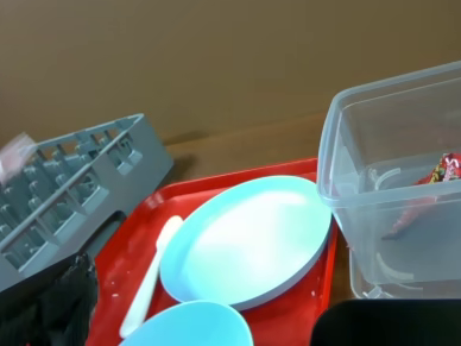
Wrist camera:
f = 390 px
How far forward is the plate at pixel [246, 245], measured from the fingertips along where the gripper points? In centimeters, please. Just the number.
24.0
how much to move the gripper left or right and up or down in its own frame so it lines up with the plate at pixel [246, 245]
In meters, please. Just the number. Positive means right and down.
[-0.038, 0.201]
